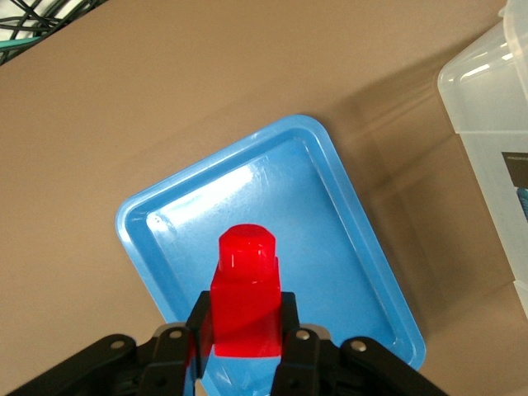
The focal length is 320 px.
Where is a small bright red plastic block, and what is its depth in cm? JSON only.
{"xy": [246, 282], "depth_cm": 13.7}
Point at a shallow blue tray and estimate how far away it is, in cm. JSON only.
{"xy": [281, 181], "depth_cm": 37.4}
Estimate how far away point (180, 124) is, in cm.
37.0
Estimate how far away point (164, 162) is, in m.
0.378
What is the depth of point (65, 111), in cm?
37.5
